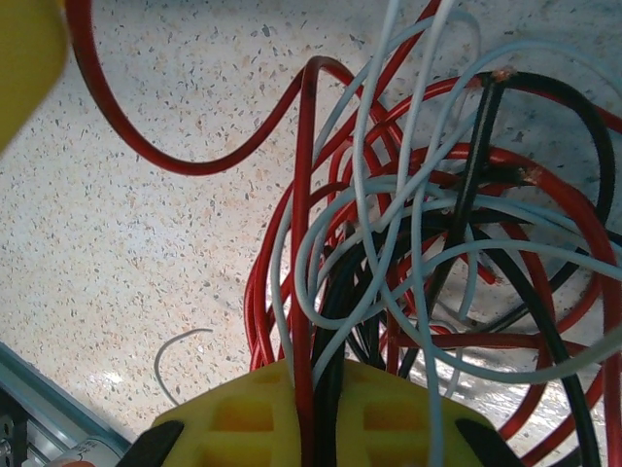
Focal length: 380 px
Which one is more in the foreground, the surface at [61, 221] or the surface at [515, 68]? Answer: The surface at [515, 68].
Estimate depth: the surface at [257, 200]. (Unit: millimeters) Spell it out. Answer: One hundred sixty-nine millimetres.
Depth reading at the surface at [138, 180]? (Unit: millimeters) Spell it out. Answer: Two hundred three millimetres.
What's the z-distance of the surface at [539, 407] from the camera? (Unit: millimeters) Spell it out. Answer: One hundred twenty-nine millimetres.
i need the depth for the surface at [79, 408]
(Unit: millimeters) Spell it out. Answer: Two hundred seventy-three millimetres.
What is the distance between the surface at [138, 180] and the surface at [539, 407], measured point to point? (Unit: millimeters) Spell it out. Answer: Two hundred six millimetres.
